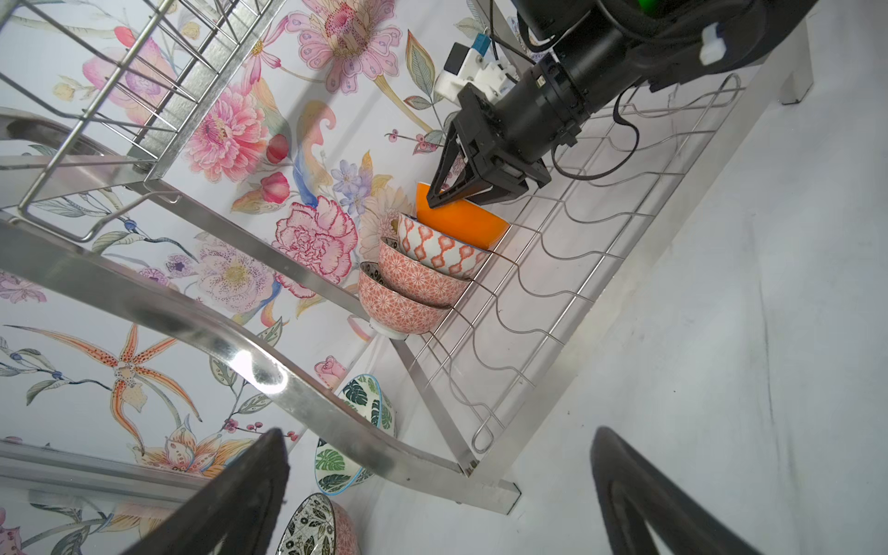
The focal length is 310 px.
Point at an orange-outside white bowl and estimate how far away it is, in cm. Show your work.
Location: (461, 224)
Edge pixels: (416, 200), (502, 237)
Span in the image = √((502 − 416)² + (237 − 200)²) = 94 px
Physical span ≈ 9.6 cm
Depth = focal length × physical span / span in the image = 310 × 9.6 / 94 = 31.7 cm
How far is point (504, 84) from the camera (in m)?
0.283
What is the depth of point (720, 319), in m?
0.211
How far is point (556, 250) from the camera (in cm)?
34.1
